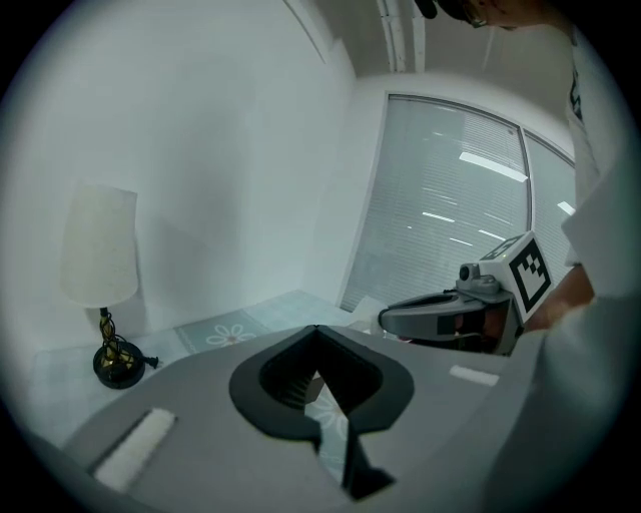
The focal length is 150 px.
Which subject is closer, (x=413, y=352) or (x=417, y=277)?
(x=413, y=352)

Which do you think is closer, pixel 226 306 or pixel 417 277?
pixel 226 306

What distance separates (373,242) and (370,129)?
2.610ft

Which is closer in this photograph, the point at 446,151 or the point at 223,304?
the point at 223,304

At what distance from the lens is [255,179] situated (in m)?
0.488

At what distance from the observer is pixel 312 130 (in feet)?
2.154

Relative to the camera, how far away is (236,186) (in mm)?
433

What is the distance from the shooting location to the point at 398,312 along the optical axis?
141mm

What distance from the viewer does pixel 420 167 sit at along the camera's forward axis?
741mm

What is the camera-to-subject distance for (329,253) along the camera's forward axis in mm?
937

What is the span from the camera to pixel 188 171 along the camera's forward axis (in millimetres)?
287

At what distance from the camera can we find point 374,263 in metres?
0.853

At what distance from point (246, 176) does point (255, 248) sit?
0.278m

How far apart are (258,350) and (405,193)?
3.216 ft

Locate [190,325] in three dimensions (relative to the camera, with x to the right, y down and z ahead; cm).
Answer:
(-42.4, 23.0, 38.2)

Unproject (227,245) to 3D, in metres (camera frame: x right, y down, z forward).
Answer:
(-0.313, -0.033, 0.470)

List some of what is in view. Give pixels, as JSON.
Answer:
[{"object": "tissue", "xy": [366, 305]}]

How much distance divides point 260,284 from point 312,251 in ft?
1.345
